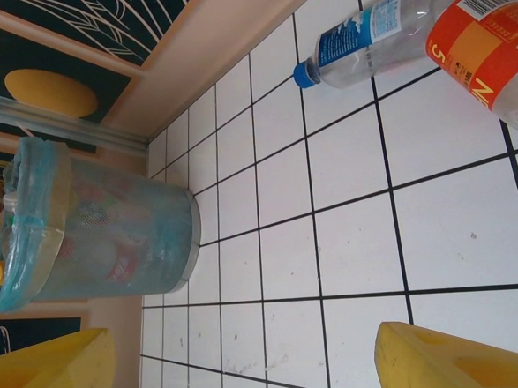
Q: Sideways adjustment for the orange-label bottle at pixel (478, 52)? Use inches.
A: 6.6 to the right
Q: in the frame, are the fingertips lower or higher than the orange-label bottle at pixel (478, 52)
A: lower
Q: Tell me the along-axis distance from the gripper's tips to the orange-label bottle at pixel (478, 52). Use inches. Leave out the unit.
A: 7.8
